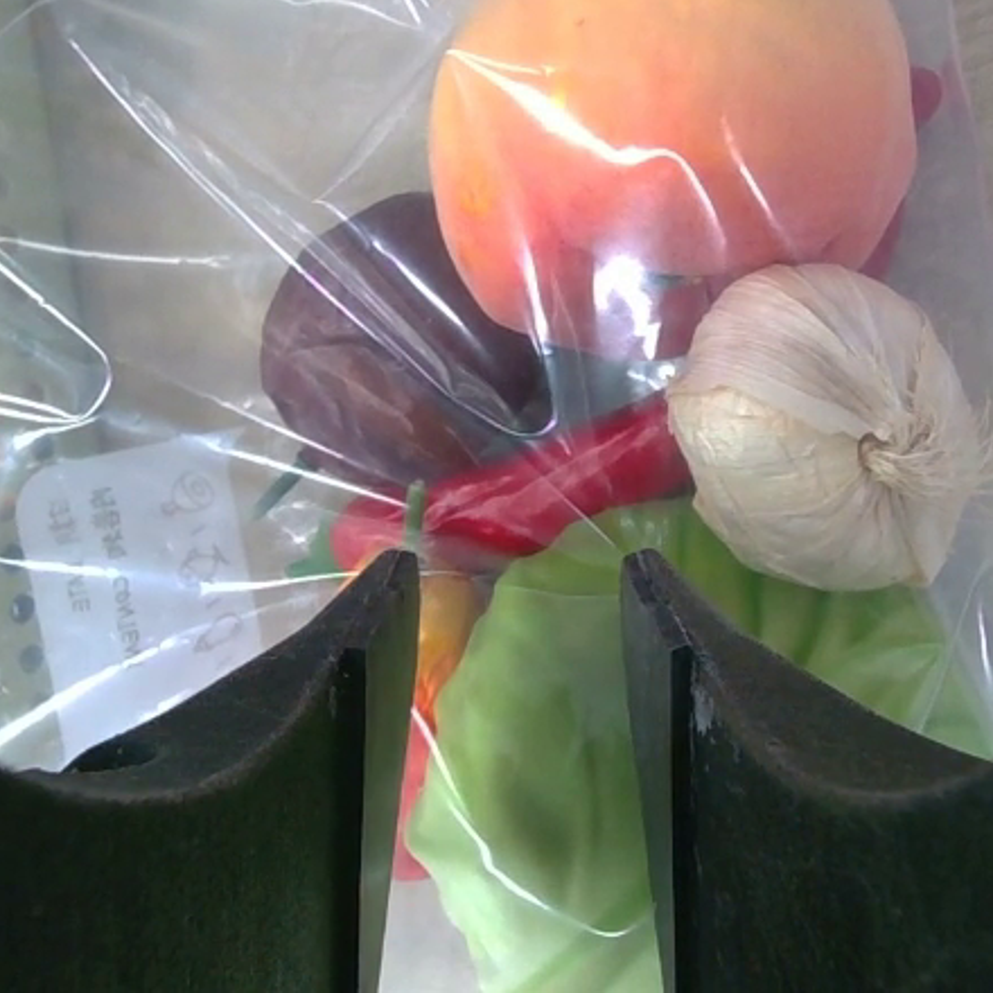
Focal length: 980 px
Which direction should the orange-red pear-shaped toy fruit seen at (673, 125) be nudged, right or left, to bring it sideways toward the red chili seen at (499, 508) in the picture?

left

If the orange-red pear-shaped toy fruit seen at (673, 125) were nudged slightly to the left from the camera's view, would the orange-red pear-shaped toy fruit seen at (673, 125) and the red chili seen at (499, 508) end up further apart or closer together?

closer together

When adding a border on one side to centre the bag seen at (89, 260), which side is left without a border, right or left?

right

